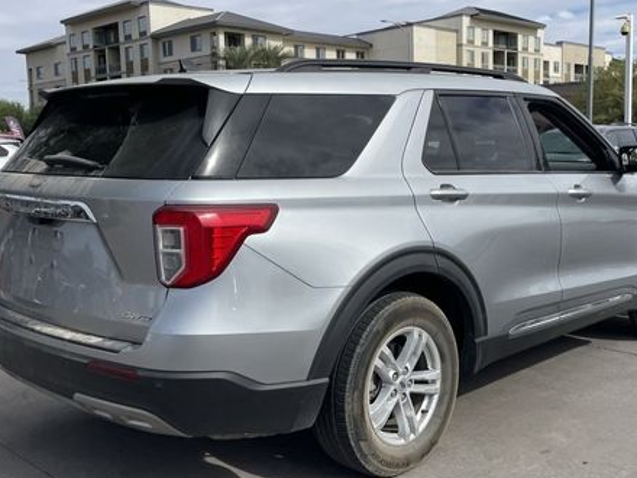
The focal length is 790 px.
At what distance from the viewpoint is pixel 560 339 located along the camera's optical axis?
5770mm

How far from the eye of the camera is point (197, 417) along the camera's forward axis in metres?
2.94

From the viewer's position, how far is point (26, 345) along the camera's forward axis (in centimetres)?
337

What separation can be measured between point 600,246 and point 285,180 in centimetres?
244

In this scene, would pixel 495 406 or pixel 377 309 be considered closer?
pixel 377 309

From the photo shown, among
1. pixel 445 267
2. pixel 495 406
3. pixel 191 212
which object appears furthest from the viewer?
pixel 495 406

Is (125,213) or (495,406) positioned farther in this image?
(495,406)

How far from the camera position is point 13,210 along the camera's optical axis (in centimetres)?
355

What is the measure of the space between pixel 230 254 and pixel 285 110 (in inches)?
27.3

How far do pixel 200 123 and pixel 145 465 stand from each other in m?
1.71

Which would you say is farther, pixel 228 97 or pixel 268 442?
pixel 268 442

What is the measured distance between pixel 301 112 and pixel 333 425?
1.30 metres

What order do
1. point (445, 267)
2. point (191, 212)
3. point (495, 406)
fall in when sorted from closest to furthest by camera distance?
point (191, 212) → point (445, 267) → point (495, 406)

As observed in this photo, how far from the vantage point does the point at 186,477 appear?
11.9ft

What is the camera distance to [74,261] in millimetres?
3206

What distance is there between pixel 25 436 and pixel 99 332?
1.39 metres

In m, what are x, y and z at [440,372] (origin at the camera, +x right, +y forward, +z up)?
(0.57, 3.66, -0.62)

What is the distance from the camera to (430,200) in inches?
140

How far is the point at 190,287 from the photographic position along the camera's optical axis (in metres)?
2.89

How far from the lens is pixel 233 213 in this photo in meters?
2.90

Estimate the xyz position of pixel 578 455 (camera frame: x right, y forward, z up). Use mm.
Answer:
(1227, 3702, -1022)

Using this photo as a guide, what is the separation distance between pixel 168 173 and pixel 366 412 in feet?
4.21

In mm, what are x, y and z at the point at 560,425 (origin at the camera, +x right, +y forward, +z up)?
(1266, 4093, -971)
